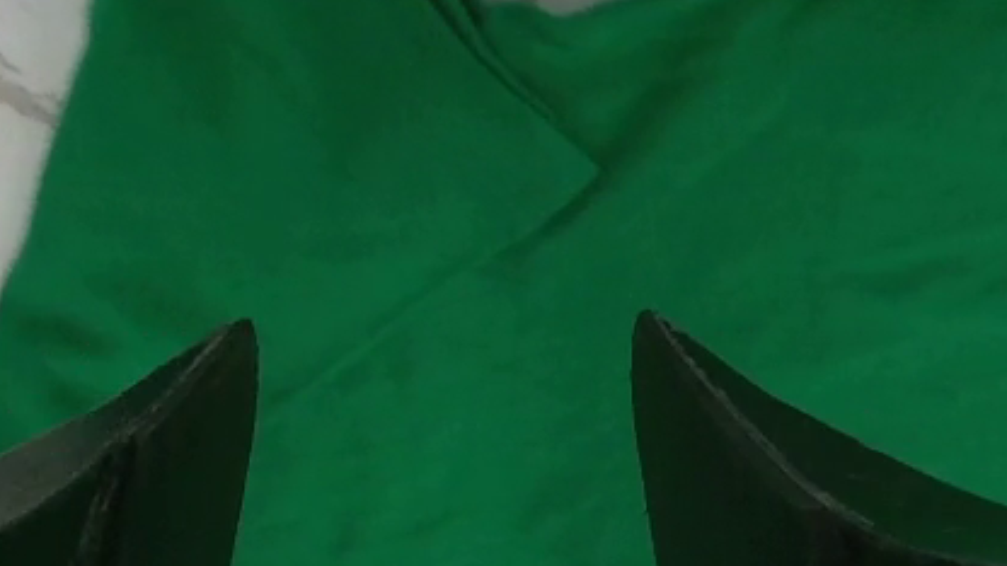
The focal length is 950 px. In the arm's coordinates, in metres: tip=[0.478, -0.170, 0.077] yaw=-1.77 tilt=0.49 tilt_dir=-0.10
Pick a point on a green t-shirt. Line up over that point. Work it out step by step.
Green t-shirt: at (904, 165)
Spot straight below the gripper: (458, 208)
Gap right in the picture ≈ 0.092 m
Gap up in the picture ≈ 0.010 m
Picture right, in the arm's axes = (cos(yaw), sin(yaw)) = (cos(-1.77), sin(-1.77)) = (-0.198, -0.980)
Picture up, in the arm's axes = (-sin(yaw), cos(yaw)) = (0.980, -0.198)
Move = gap right × picture right + gap up × picture up = 0.092 × (-0.198, -0.980) + 0.010 × (0.980, -0.198) = (-0.008, -0.092) m
New position = tip + move = (0.478, -0.170) + (-0.008, -0.092) = (0.470, -0.262) m
Distance to move = √((-0.008)² + (-0.092)²) = 0.092 m
Lined up to begin with (within 0.02 m)? 0.092 ≥ 0.02, so no
